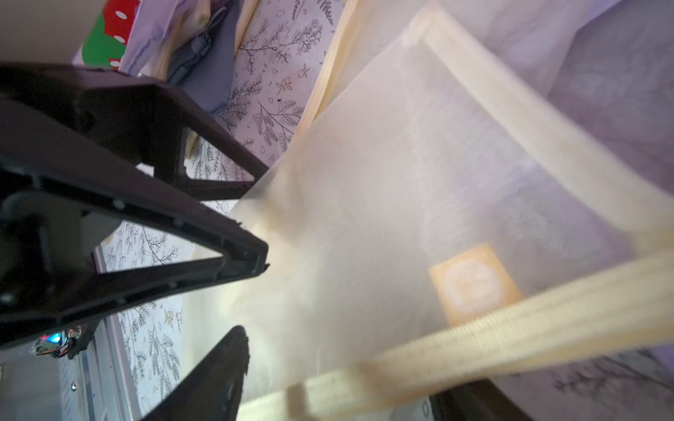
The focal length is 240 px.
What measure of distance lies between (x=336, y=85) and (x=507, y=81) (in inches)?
3.54

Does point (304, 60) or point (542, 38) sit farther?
point (304, 60)

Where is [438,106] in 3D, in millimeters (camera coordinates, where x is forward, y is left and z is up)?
(102, -45, 40)

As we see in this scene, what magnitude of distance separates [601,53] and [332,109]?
0.377ft

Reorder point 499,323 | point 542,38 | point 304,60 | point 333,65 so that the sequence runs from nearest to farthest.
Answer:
point 499,323
point 542,38
point 333,65
point 304,60

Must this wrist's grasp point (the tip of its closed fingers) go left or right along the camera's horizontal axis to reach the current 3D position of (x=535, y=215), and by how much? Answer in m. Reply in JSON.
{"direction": "right", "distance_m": 0.074}

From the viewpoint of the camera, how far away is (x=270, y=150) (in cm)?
17.2

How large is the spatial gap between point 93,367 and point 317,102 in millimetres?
352

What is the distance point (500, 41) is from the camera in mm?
99

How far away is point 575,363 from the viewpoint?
0.077 meters

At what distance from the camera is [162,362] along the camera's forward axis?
196 millimetres

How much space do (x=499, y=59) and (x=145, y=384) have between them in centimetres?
32.4

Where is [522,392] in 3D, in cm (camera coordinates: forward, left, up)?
(8.2, -6.6, -6.0)

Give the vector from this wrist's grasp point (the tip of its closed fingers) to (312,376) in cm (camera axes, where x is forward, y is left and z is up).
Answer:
(2.6, 1.1, -3.1)

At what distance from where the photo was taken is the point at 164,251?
0.741ft

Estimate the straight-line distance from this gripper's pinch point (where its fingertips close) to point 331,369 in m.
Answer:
0.033

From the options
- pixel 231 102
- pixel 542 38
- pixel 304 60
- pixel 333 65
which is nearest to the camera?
pixel 542 38

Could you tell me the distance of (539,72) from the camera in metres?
0.093

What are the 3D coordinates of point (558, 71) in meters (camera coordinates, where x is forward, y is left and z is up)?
(0.090, -0.087, 0.048)

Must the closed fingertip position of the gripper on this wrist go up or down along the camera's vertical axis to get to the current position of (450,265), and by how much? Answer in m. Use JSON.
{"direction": "up", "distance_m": 0.028}

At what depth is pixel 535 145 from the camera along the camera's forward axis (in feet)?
0.288

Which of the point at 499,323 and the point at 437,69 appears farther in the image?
the point at 437,69

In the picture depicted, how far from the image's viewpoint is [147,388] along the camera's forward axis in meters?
0.200

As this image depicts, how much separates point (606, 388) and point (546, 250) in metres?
0.040

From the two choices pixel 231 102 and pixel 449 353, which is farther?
pixel 231 102

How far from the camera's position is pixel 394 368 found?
8.7cm

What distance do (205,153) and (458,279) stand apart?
0.714ft
